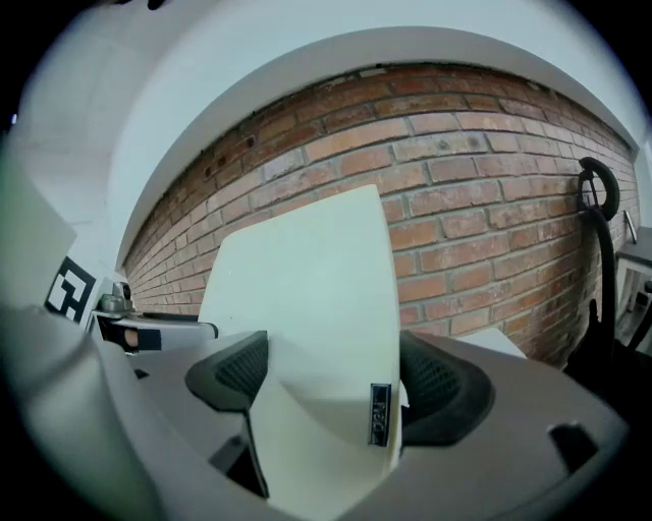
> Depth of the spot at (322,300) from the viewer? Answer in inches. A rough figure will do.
4
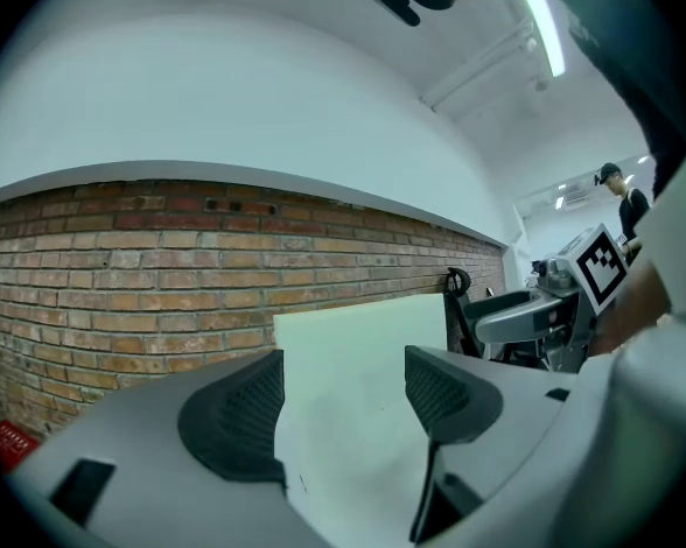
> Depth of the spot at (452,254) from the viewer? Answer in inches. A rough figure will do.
45
